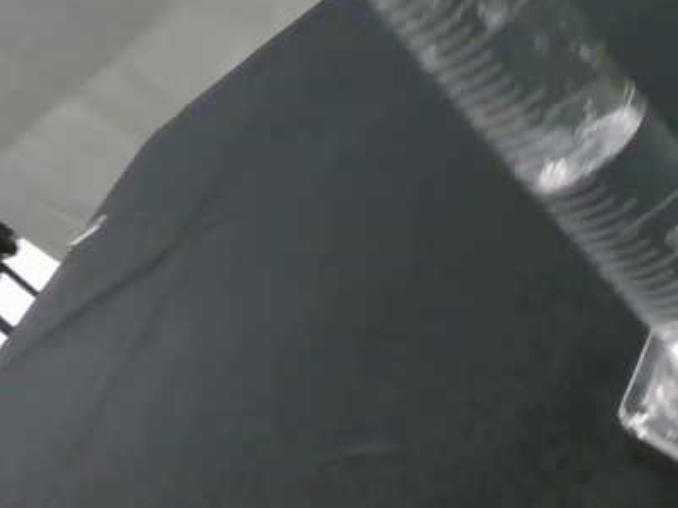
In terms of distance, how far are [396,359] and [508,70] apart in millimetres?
167

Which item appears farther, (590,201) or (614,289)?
(614,289)

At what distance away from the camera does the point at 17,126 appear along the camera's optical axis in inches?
85.52

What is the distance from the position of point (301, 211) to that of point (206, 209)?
14.9 centimetres

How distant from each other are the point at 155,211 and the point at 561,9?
1.919 feet

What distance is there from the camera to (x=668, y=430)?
0.22 m

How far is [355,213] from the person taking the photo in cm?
45.9

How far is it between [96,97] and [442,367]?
186.9cm

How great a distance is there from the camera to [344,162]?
1.724 ft

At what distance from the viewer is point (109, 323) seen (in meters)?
0.62

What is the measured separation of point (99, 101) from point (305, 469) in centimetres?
185.6

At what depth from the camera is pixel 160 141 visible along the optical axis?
3.042 feet

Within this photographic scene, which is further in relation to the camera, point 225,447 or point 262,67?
point 262,67

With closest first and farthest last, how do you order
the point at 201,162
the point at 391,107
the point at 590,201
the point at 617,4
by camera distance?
the point at 590,201 < the point at 617,4 < the point at 391,107 < the point at 201,162

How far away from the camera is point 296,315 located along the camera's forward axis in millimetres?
423

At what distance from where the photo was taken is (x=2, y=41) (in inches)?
79.14

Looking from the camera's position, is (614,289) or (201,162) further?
(201,162)

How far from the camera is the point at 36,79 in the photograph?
2.07 metres

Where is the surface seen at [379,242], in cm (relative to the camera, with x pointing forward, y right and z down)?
(41.8, 1.6, -0.5)

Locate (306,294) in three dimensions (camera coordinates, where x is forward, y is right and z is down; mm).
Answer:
(432, -13, 17)

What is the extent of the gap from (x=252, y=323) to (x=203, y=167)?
12.23 inches

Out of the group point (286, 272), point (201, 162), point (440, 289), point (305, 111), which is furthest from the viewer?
point (201, 162)

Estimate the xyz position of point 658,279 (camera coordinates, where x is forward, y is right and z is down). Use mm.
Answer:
(203, 61, 5)
